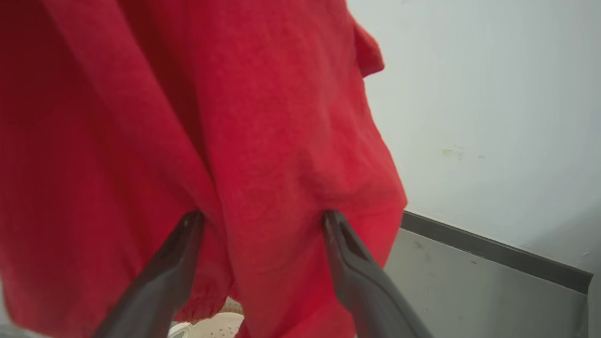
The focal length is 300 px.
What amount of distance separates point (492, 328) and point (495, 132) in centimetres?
31.2

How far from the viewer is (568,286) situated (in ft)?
1.653

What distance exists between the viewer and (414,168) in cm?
56.7

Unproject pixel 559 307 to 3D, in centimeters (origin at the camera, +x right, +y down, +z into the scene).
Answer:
(43.1, 22.7, 48.8)

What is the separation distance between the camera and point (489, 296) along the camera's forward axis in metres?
0.517

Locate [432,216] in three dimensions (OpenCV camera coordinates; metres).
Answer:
(0.258, 0.094, 0.603)

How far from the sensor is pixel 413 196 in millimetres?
603

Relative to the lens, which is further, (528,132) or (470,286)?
(470,286)

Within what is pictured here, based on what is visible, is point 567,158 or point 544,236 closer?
point 567,158

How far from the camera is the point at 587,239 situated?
45.6 centimetres

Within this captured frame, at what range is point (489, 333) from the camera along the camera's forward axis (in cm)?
46.9

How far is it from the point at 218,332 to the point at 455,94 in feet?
1.542

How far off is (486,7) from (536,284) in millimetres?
455

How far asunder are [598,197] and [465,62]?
0.258 meters

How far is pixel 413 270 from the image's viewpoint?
0.573 metres

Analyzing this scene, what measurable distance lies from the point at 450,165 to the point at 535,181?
0.382ft

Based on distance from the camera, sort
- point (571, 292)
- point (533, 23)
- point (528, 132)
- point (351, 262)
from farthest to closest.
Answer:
point (571, 292)
point (528, 132)
point (533, 23)
point (351, 262)

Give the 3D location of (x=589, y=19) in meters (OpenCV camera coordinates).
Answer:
(0.304, -0.156, 0.344)

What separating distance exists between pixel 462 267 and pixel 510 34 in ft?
1.279

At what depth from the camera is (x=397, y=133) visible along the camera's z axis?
1.802ft

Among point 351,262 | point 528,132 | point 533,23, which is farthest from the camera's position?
point 528,132

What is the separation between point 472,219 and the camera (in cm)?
55.5

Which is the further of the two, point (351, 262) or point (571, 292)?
point (571, 292)
